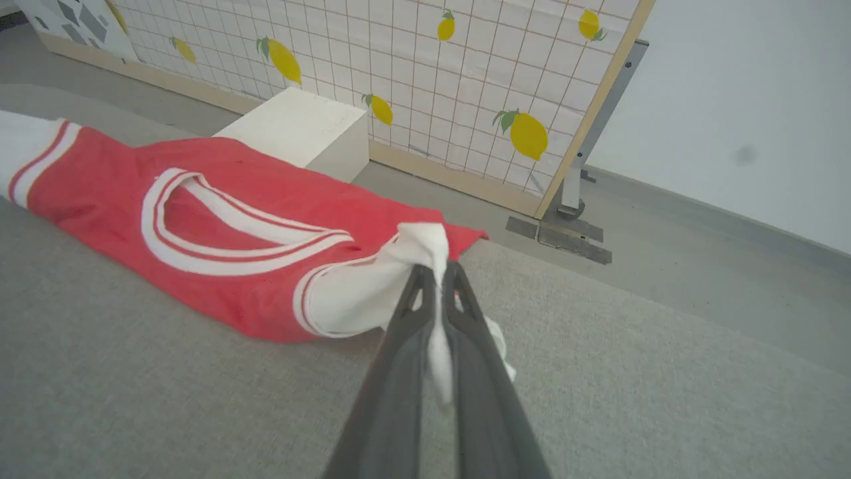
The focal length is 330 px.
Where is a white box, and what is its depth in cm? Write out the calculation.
Position in the image: (299, 127)
Edges: (250, 111), (367, 149)
Span in the image = sqrt((367 - 250)^2 + (149 - 111)^2) = 123 px
True span: about 27.5 cm
Distance from the camera = focal length * true span / span in the image = 330 * 27.5 / 123 = 73.8 cm
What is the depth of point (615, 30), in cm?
49.8
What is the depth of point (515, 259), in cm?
26.9
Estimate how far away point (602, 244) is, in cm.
80.0
